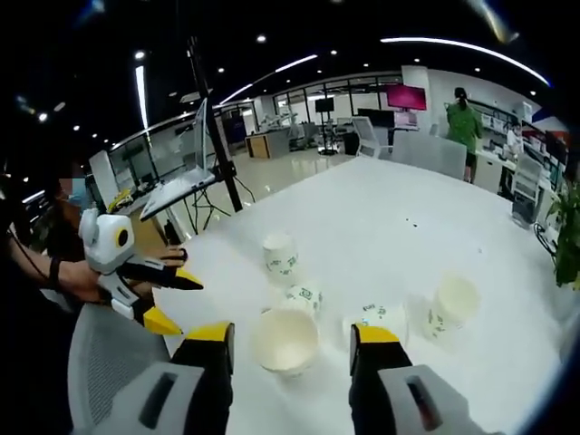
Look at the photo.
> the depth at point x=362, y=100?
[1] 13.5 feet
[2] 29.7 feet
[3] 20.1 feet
1
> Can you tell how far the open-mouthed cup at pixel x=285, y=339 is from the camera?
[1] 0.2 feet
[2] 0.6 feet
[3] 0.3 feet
2
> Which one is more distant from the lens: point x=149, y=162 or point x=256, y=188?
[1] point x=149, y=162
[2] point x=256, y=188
1
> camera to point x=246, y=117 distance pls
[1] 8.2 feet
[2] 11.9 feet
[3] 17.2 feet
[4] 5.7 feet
3
